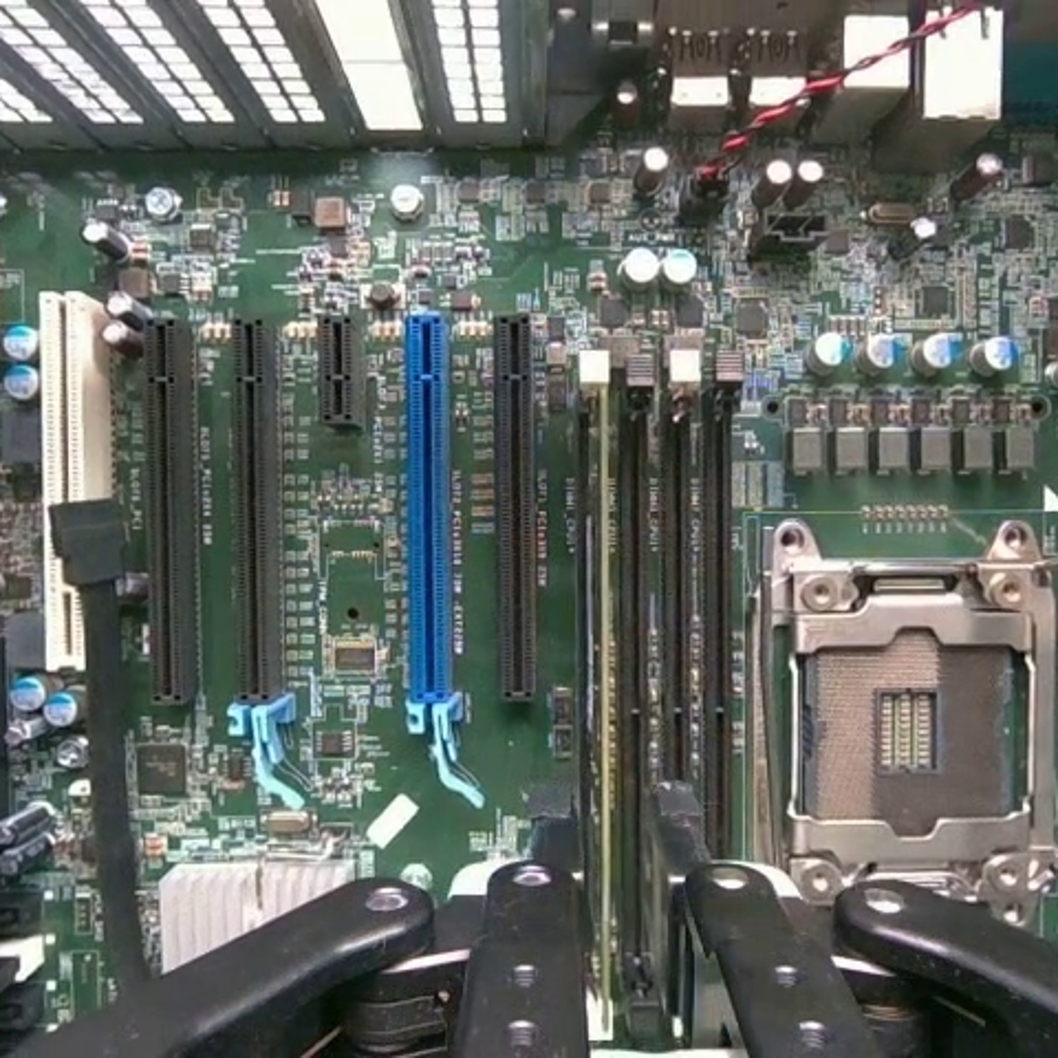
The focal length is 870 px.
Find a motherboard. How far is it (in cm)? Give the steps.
Position in the image: (549, 483)
Opposite edges: (592, 142), (619, 992)
Size in pixels = sqrt((619 - 592)^2 + (992 - 142)^2) = 850 px
Physical size ≈ 20.5 cm
Depth = focal length * physical size / size in pixels = 870 * 20.5 / 850 = 21.0 cm
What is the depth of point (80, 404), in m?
0.194
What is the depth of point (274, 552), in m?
0.207
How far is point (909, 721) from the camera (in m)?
0.213
